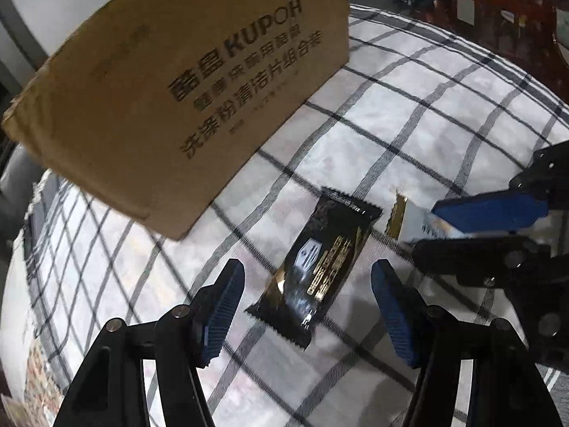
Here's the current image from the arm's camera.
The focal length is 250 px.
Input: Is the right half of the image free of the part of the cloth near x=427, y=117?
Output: no
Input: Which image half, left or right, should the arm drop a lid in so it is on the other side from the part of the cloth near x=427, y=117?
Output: left
